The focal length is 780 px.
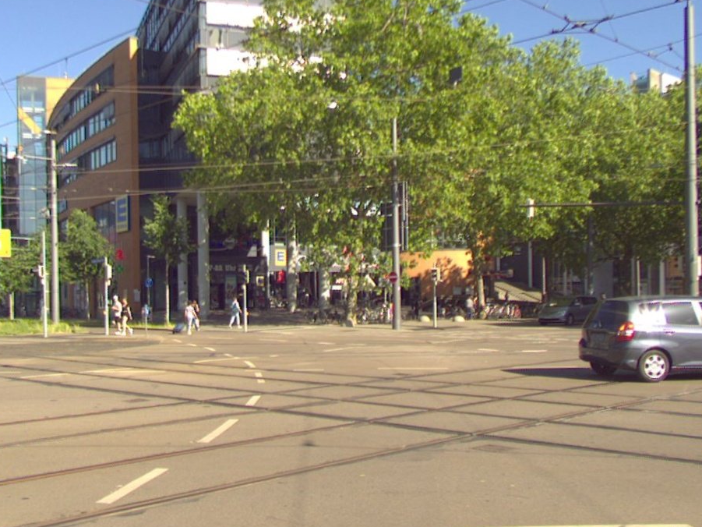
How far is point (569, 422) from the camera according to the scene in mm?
10396

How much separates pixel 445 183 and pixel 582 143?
18107 mm

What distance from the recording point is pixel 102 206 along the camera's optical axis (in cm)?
6993

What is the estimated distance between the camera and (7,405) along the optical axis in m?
11.3

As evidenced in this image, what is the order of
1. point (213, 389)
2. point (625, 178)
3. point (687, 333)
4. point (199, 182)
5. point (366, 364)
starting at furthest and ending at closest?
1. point (625, 178)
2. point (199, 182)
3. point (366, 364)
4. point (687, 333)
5. point (213, 389)

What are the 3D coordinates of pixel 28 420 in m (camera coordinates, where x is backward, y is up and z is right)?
(-9.75, -2.01, -4.26)

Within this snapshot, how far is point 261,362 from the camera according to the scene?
20.8 m

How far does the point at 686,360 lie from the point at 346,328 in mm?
30296

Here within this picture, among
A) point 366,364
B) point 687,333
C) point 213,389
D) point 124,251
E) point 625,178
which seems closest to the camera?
point 213,389

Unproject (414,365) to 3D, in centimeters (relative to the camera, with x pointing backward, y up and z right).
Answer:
(-1979, -249, 153)

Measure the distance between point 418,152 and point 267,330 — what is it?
44.5ft

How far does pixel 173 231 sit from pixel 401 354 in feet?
83.2

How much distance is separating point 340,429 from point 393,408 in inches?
81.9

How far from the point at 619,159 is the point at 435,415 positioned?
52146 mm

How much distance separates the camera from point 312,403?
12.1 m

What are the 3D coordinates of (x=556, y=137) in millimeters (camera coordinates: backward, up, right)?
(-52297, 7724, 12836)

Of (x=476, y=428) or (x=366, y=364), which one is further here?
(x=366, y=364)

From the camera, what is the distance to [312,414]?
10.9 m

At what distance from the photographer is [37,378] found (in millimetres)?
15667

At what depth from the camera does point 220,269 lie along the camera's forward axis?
6734cm

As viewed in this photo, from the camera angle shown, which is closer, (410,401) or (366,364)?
(410,401)

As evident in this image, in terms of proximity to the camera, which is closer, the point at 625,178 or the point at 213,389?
the point at 213,389

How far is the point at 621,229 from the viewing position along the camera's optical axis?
6816 cm
